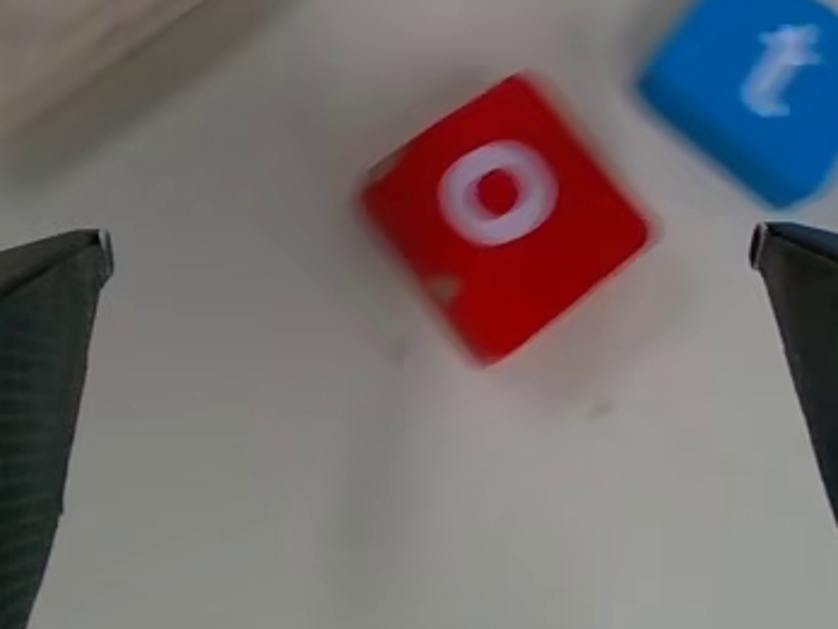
> Treating the picture as a map oriented with south at the top, which is further south: the red block @ (504, 215) or the blue block @ (771, 78)?
The blue block.
> After the blue block @ (771, 78) and the red block @ (504, 215) trade places, the blue block @ (771, 78) ends up on which side of where it started in the image, right or left?
Left.
> In the camera image, the blue block @ (771, 78) is absent from which side of the red block @ (504, 215): left or right?
Left.
